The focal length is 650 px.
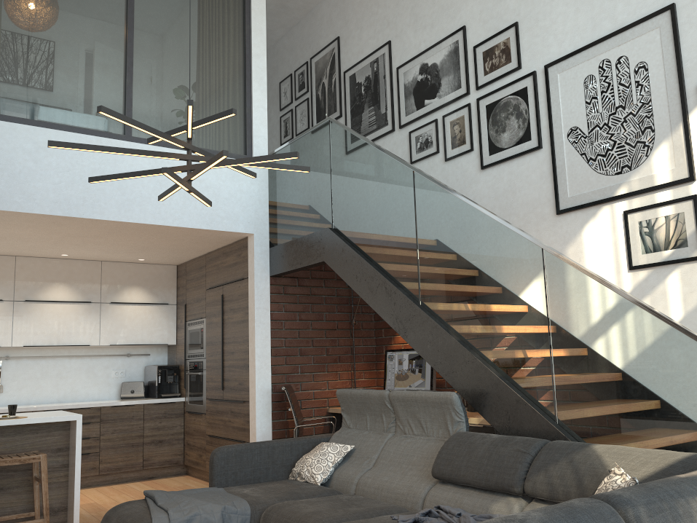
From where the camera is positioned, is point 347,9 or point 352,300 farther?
point 347,9

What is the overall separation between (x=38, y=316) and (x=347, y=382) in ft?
10.9

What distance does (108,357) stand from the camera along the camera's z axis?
24.5 ft

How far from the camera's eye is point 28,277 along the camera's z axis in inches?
269

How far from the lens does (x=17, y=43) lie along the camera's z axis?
17.0 ft

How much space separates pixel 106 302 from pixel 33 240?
1.37 meters

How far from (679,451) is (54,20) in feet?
17.9

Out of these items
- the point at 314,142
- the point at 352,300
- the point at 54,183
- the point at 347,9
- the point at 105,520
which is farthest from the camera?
the point at 347,9

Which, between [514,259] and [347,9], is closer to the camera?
[514,259]

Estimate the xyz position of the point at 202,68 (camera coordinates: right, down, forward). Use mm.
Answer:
(-1364, -1811, 6079)

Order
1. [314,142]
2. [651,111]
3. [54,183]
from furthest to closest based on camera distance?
[314,142]
[54,183]
[651,111]

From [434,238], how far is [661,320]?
164cm

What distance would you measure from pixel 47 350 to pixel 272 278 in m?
2.90

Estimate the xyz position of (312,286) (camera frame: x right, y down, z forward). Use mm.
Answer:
(-358, 247, 6356)

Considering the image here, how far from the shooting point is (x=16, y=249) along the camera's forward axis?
6.46m

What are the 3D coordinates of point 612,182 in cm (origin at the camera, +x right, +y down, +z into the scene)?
(184, -55, 446)

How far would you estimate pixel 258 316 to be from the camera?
5.97 m

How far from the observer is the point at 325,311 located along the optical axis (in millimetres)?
6387

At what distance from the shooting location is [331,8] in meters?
7.79

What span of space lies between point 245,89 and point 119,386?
12.2 ft

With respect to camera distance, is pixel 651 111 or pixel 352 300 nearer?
pixel 651 111

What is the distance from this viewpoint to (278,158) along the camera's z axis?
290 cm

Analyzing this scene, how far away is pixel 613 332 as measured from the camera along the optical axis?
313 centimetres
